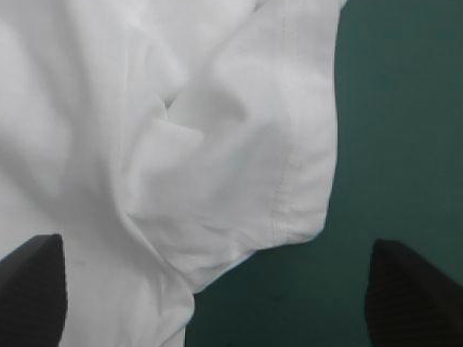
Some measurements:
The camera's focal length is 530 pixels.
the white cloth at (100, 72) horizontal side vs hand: left
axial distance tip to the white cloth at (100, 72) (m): 0.123
